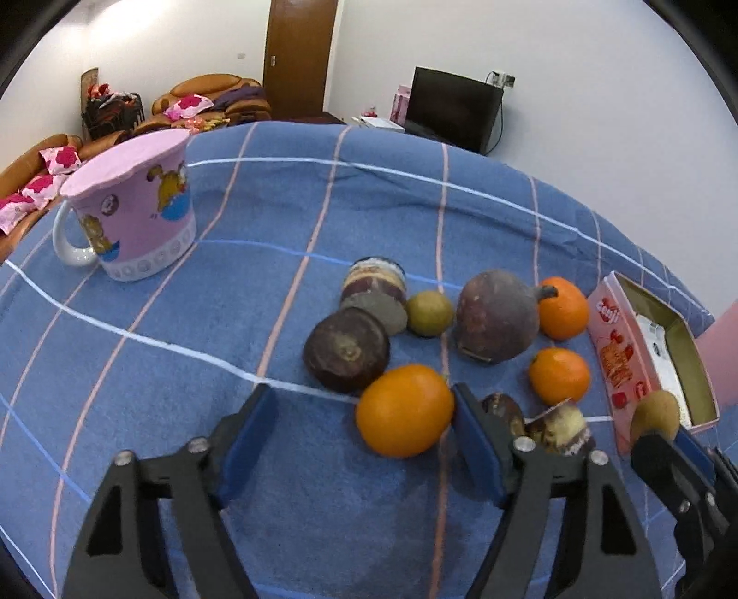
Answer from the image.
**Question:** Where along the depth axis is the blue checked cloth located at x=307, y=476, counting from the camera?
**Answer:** 9.9 cm.

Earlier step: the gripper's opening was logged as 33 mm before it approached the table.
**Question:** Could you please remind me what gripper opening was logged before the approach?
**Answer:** The logged gripper opening was 33 mm.

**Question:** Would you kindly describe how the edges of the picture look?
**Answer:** Dark, curved corners with wide-angle distortion.

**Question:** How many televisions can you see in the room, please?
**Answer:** Just one.

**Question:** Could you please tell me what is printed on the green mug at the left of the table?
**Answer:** The mug is actually pink, and it has yellow cartoon characters printed on it.

